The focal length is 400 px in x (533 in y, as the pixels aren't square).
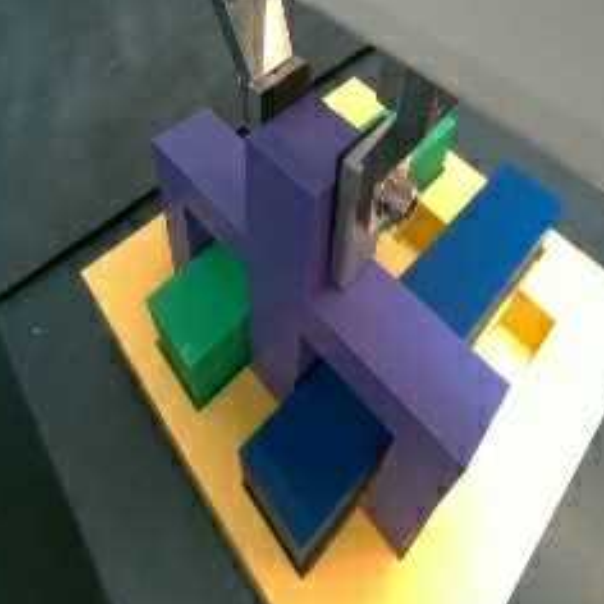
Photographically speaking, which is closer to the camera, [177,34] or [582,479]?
[582,479]

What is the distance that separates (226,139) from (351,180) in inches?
3.52

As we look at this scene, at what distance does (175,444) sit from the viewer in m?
0.19

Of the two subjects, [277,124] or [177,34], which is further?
[177,34]

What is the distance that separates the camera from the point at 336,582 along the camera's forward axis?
0.522ft

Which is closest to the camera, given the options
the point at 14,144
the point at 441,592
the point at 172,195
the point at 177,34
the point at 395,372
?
the point at 395,372

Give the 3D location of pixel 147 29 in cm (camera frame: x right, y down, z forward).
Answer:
(-12.3, -16.3, 31.2)

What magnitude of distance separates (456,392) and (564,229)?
27.2 cm

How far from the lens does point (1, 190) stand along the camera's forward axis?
0.27m

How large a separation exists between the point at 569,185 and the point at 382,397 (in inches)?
12.72

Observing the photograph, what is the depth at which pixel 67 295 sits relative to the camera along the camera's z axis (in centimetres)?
28.0

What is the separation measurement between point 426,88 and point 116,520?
0.717 feet

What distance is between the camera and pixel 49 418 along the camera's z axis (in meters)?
0.24

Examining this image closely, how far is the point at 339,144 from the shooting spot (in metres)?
0.13

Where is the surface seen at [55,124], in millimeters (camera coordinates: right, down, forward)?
(-179, -97, 282)

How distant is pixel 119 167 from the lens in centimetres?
30.8

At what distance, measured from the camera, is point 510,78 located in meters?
0.06

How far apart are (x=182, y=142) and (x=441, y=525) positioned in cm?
16.7

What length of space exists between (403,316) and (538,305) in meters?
0.13

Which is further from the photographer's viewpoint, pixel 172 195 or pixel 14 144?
pixel 14 144

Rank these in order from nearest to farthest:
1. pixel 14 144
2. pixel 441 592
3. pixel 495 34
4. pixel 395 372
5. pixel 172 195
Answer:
pixel 495 34, pixel 395 372, pixel 441 592, pixel 172 195, pixel 14 144

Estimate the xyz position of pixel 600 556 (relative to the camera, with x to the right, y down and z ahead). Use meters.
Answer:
(0.160, 0.103, 0.220)

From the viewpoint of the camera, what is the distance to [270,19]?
0.413 feet
